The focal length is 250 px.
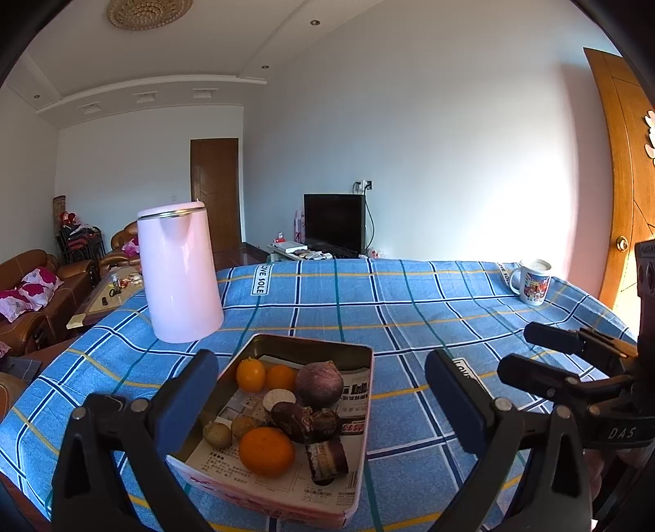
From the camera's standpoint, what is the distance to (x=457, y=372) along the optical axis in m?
0.084

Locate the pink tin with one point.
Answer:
(356, 482)

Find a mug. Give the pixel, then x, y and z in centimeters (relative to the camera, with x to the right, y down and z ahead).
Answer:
(534, 282), at (50.3, 0.7, 42.6)

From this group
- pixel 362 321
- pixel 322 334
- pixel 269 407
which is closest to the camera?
pixel 269 407

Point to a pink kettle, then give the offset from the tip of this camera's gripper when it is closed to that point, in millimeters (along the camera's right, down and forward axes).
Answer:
(178, 270), offset (-211, -49, 200)

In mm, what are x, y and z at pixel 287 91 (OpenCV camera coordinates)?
(-406, -2341, 2441)

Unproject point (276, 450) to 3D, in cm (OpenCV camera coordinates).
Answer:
(-3.4, 13.2, 15.9)

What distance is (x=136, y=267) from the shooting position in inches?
71.43

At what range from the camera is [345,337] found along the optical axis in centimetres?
37.9

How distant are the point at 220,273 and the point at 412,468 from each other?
0.518m

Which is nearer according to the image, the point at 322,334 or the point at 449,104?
the point at 322,334

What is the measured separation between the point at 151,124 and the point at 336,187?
3.457m

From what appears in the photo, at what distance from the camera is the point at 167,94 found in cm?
245.2

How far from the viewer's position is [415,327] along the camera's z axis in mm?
400

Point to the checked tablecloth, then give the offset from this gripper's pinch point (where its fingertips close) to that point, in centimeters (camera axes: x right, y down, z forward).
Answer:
(409, 311), offset (17.1, 2.5, 32.3)

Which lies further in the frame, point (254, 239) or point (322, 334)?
point (254, 239)

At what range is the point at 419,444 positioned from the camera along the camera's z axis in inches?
7.37

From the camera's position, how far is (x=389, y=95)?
55.16 inches

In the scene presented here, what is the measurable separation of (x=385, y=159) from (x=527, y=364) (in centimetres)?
181.7

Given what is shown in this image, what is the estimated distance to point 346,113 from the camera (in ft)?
5.893

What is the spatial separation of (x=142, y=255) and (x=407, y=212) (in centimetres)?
159.7
